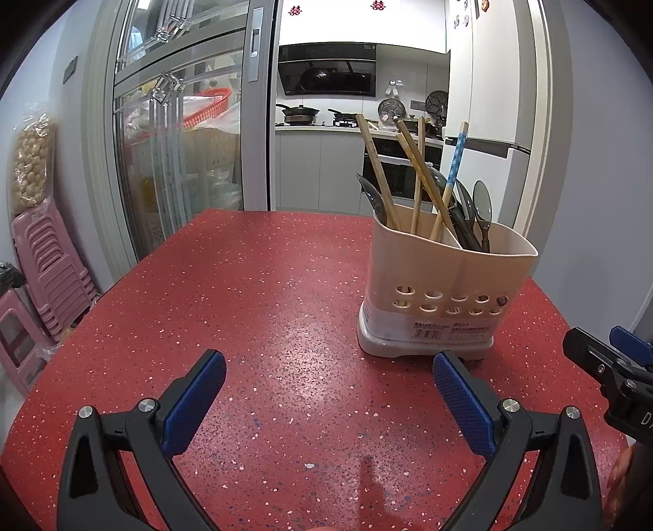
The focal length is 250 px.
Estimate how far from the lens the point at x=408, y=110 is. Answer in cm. 185.9 centimeters
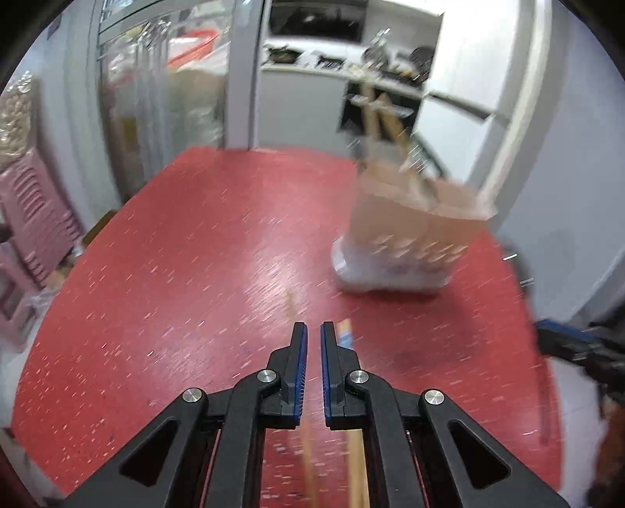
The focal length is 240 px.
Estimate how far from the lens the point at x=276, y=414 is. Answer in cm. 6.5 centimeters
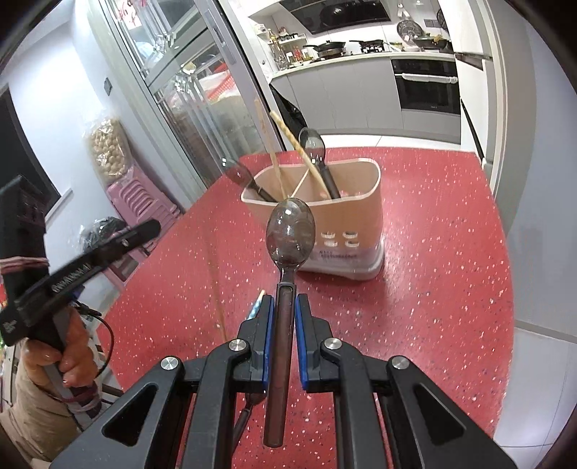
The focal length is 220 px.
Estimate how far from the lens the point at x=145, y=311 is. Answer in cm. 38.4 centimeters
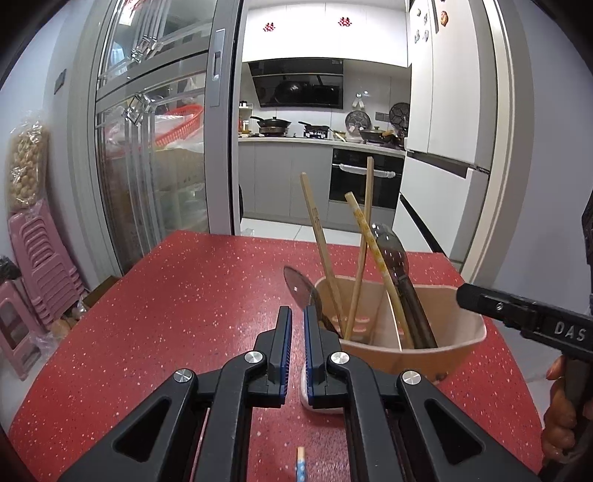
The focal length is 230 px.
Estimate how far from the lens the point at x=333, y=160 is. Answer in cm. 179.0 centimeters
